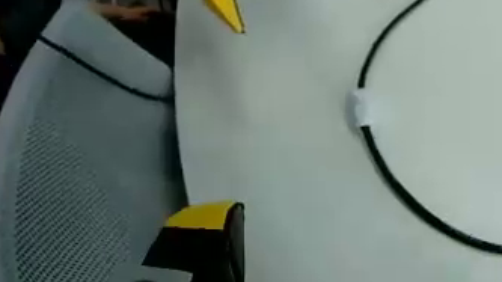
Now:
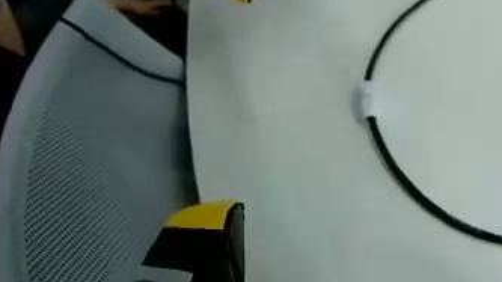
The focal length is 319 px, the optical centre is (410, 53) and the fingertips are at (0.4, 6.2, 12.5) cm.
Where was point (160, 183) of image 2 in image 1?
[150, 190]
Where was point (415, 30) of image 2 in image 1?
[408, 35]
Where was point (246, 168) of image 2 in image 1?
[238, 176]
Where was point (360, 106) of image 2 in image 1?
[353, 114]
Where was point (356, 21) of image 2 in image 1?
[348, 27]
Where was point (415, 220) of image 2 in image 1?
[413, 230]
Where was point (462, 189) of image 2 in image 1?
[460, 198]
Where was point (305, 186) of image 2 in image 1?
[298, 196]
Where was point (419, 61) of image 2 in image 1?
[413, 65]
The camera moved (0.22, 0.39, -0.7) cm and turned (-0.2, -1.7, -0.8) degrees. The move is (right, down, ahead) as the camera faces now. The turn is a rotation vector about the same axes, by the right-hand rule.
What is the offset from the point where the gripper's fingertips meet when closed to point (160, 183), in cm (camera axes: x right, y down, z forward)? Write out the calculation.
Match in image 1: (150, 190)
Lens distortion: too large to triangulate
Depth by eye ~ 19.7 cm
Right of the camera ~ -21.8 cm
Down from the camera ~ 11.3 cm
Offset = (right, down, depth) - fingertips = (-21.8, 11.3, 19.7) - (0.4, 6.2, 12.5) = (-22.2, 5.1, 7.2) cm
Would the fingertips close on that exact spot? no
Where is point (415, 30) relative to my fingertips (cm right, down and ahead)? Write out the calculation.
Match in image 1: (408, 35)
Lens distortion: small
With the camera's turn undone = (408, 35) rotated by (0.2, 1.7, 0.8) degrees = (418, 34)
Disparity in y = 34 - 30 = 4 px, too small to triangulate
Depth by eye ~ 34.0 cm
Right of the camera = (x - centre x) * depth / focal length = (415 - 410) * 34.0 / 319 = 0.5 cm
Down from the camera = (y - centre y) * depth / focal length = (30 - 53) * 34.0 / 319 = -2.5 cm
Offset = (right, down, depth) - fingertips = (0.5, -2.5, 34.0) - (0.4, 6.2, 12.5) = (0.1, -8.7, 21.5) cm
Would the fingertips close on that exact spot? no
